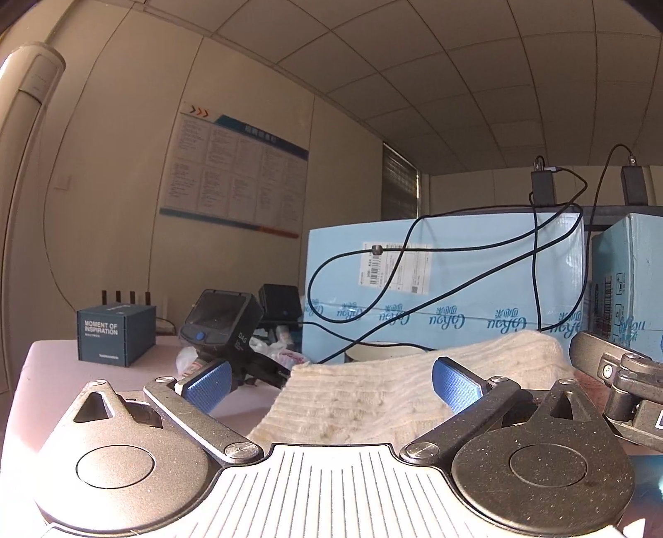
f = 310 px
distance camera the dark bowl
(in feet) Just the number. not found
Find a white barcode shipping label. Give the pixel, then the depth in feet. column 414, row 271, 1.5 feet
